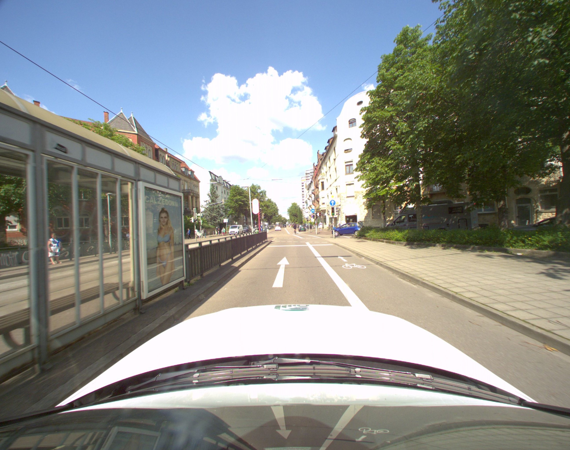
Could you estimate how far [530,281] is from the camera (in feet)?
14.8

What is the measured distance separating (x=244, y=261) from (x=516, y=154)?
13.4 m

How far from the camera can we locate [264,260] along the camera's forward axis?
8901 mm

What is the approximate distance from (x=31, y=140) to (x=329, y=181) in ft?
139

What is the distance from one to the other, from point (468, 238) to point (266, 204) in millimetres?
71388

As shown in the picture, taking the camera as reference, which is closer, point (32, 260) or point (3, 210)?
point (3, 210)

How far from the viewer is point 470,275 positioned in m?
5.19

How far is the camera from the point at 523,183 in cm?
1994

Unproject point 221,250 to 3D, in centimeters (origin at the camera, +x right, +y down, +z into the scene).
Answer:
(-232, 92, 738)

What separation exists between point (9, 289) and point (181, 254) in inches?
107

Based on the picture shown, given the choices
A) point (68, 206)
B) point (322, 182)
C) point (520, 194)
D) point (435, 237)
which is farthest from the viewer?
point (322, 182)

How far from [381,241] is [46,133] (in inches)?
560

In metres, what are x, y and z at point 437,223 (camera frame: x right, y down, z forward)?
(11.28, 0.01, 16.25)

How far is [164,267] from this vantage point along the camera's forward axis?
3963 mm

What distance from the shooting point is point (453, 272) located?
219 inches

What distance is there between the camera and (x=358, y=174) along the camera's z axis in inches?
578

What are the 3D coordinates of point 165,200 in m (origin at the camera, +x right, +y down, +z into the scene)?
(-2.36, -0.45, 4.08)

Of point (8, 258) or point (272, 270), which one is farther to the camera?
point (272, 270)

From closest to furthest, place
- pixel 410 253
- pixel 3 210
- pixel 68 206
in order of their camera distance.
pixel 3 210 → pixel 68 206 → pixel 410 253

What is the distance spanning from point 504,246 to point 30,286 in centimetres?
1186

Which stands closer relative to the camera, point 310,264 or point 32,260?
point 32,260

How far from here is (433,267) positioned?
6.28 m

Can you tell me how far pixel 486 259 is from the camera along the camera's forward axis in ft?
22.2
